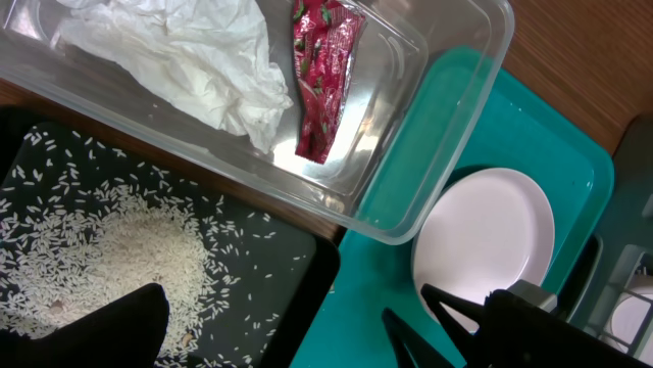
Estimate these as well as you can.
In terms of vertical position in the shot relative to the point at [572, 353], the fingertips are further up.
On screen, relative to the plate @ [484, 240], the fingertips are lower.
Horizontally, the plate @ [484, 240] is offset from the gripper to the right.
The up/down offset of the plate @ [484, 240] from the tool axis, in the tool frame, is 15.3 centimetres down.
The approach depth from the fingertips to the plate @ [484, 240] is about 24.3 centimetres.
